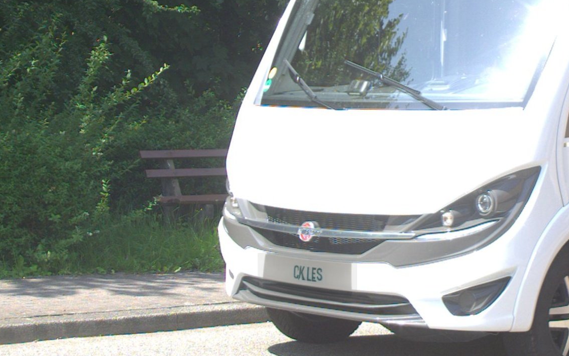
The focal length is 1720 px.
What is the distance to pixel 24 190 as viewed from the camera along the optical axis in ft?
38.1

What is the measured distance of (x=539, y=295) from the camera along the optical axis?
27.5 ft

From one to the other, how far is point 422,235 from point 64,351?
2.13 m

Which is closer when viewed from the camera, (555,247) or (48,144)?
(555,247)

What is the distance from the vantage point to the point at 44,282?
11.4m

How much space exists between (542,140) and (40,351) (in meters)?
2.98

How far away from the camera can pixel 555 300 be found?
846 centimetres

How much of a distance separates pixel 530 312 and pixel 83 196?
436 cm

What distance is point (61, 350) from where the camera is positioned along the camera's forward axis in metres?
9.57

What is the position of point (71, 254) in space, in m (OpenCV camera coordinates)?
(-1.46, 0.52, 11.80)

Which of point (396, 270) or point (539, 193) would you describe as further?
point (396, 270)

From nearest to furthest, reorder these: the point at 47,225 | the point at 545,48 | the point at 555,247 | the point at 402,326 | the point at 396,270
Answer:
the point at 555,247, the point at 396,270, the point at 402,326, the point at 545,48, the point at 47,225

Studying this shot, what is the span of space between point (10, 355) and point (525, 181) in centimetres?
290

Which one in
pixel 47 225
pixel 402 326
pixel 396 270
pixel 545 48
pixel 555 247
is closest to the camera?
pixel 555 247

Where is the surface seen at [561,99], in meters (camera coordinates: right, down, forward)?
(1.45, -0.40, 8.99)

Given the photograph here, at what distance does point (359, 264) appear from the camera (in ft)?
30.1

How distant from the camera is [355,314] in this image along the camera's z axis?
10083 millimetres

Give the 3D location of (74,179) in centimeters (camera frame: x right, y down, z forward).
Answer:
(-145, 1, 1188)

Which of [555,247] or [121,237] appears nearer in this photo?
[555,247]

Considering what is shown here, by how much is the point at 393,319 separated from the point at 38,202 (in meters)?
3.28

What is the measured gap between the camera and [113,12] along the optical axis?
15.1 meters

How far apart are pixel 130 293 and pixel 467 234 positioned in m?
3.06

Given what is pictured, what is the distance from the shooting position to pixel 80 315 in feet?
32.9
